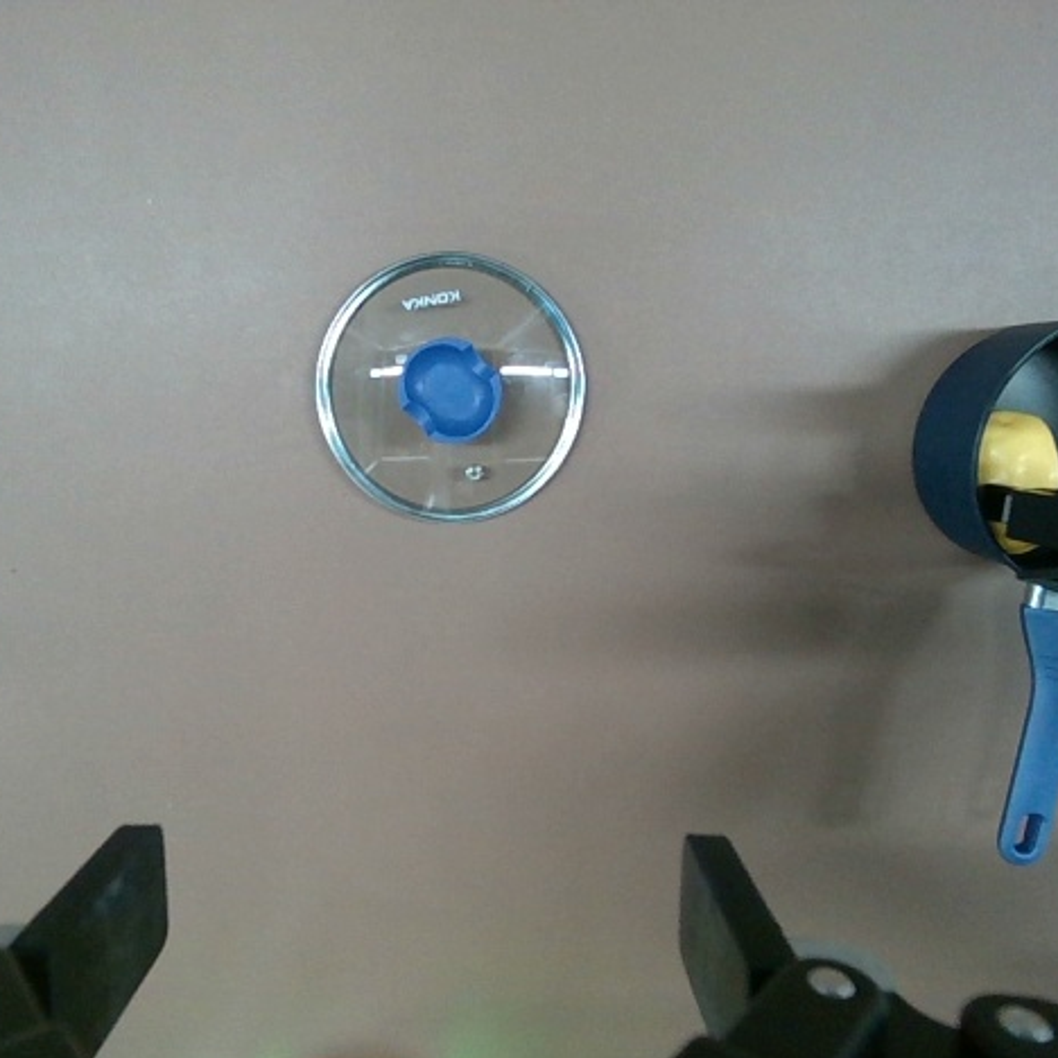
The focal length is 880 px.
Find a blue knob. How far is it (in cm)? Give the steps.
Location: (451, 389)
Endpoints: (414, 351), (484, 428)
Span in pixels = √((484 − 414)² + (428 − 351)²) = 104 px
Physical span ≈ 6.1 cm
Depth = focal length × physical span / span in pixels = 880 × 6.1 / 104 = 51.6 cm
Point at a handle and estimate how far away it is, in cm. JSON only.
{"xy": [1052, 616], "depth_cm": 53.8}
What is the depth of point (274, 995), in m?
0.662
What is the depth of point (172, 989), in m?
0.658
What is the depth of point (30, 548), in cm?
58.8
